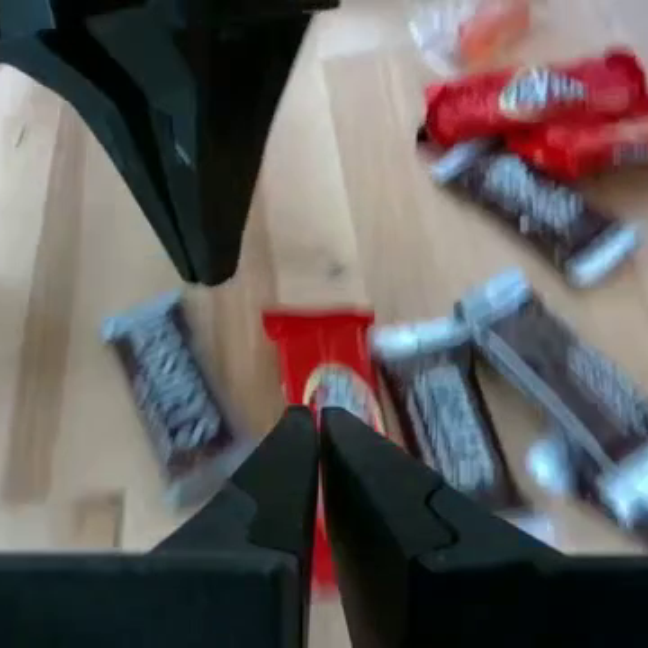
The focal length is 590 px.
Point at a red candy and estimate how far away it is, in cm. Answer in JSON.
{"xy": [593, 90], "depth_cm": 21.9}
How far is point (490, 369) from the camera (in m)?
0.187
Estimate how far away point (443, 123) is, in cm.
23.3
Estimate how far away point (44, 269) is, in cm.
23.8
